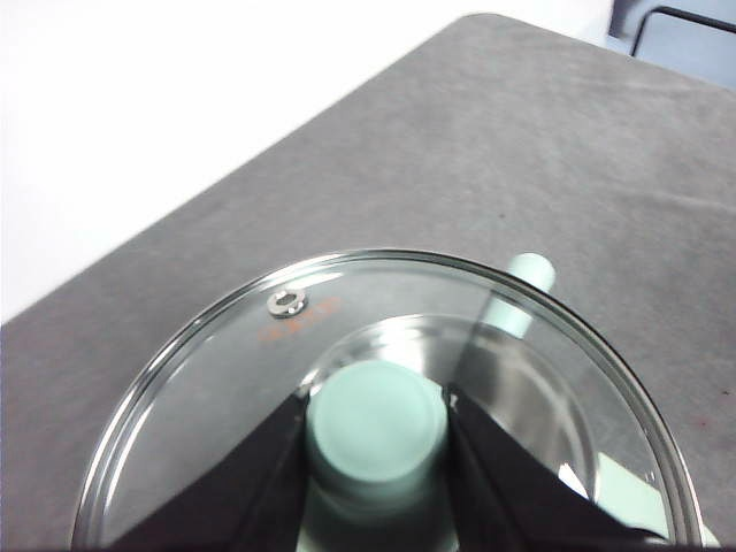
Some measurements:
The real-world distance between the spot at <665, 438> and the spot at <691, 286> is approximately 40.4cm.
The real-world distance between the spot at <30, 481> and the spot at <573, 54> is approximately 78.9cm.
The real-world distance between the spot at <146, 441> and the spot at <576, 267> is approximately 44.2cm.
The range from the camera to the spot at <576, 267> is 50.6cm.
As for the spot at <30, 481> and the spot at <573, 54>, the farther away is the spot at <573, 54>.
